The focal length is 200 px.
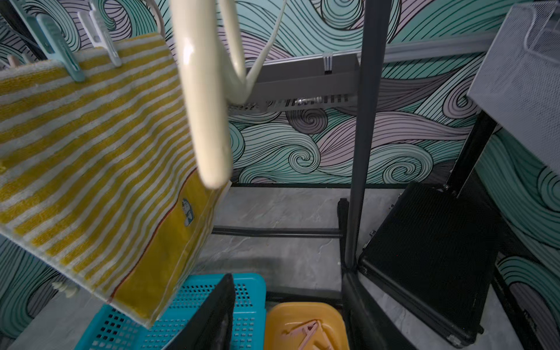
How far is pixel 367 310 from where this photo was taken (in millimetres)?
71

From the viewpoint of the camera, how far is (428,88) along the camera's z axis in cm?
49.2

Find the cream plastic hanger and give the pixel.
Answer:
[206, 121]

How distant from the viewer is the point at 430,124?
0.545 m

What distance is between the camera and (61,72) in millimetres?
207

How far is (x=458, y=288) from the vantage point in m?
0.379

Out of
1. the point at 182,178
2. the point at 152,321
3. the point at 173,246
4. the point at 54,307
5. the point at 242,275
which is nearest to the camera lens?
the point at 152,321

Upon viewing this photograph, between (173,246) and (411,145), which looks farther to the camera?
(411,145)

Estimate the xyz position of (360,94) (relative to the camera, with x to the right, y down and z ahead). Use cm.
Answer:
(8.3, -8.0, 21.6)

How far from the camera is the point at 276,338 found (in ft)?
1.324

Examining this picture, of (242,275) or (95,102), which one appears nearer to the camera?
(95,102)

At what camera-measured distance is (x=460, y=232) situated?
17.94 inches

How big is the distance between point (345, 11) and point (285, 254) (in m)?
0.564

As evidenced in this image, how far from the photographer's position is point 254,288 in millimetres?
395

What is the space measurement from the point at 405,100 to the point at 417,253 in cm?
35.5

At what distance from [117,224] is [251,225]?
1.338 ft

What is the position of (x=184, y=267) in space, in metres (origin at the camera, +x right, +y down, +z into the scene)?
(-0.193, 0.168, 0.375)

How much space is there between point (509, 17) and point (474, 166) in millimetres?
329
